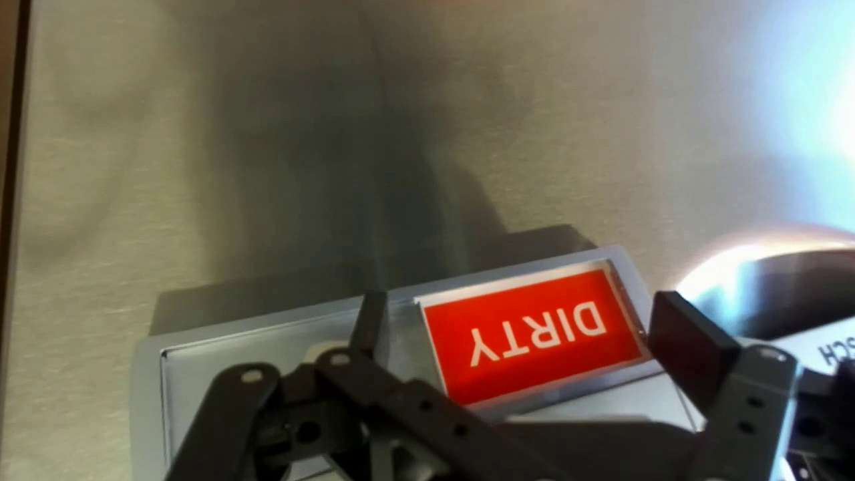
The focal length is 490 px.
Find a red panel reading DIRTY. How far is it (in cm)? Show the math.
Pixel: (524, 336)
Endpoints: (521, 286), (546, 382)
Size in pixels = √((546 − 521)² + (382 − 286)²) = 99 px
True size ≈ 3.5 cm
Distance = focal length × true size / size in pixels = 490 × 3.5 / 99 = 17.3 cm
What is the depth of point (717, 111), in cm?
25.6
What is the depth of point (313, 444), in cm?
11.6
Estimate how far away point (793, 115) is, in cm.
26.5
